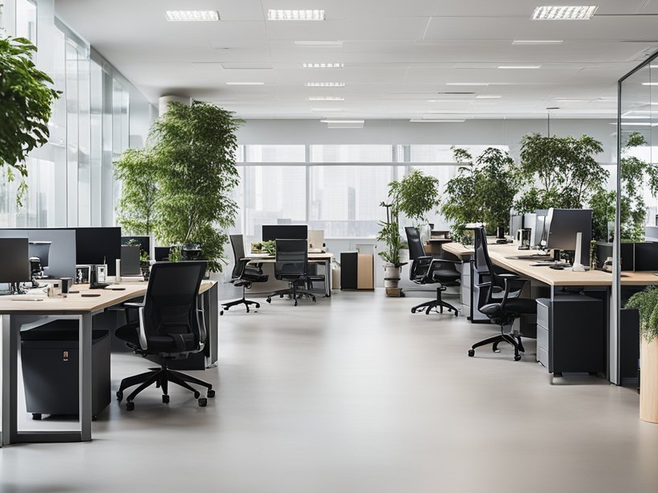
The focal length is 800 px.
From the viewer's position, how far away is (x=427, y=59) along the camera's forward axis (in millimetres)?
10475

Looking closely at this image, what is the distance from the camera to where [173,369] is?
718 centimetres

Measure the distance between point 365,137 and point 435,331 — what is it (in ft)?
26.4

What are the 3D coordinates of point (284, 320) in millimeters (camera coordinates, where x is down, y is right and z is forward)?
(987, -601, 10754)

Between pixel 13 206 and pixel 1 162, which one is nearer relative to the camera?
pixel 1 162

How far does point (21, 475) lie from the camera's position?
4167mm

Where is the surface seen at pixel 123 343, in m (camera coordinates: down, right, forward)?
(1.00, -2.11, 8.24)

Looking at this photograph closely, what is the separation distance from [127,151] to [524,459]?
24.8ft

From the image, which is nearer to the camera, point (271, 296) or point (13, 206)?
point (13, 206)

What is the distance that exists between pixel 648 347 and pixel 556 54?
578 centimetres

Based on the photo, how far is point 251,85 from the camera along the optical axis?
12596 millimetres

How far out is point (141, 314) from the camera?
5.55 m

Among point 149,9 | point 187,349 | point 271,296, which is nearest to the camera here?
point 187,349

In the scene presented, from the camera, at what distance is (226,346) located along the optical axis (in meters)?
8.53

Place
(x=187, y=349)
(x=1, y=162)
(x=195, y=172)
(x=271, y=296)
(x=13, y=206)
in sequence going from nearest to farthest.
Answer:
(x=1, y=162), (x=187, y=349), (x=13, y=206), (x=195, y=172), (x=271, y=296)

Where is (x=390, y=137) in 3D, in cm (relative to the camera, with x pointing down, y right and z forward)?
(-232, 130, 1698)

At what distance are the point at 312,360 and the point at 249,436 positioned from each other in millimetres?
2717

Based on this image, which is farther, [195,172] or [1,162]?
[195,172]

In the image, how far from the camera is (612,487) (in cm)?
396

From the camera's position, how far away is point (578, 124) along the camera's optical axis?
16950mm

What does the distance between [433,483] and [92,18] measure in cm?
658

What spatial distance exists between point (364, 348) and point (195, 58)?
4.68 m

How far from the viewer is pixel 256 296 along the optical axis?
45.4 feet
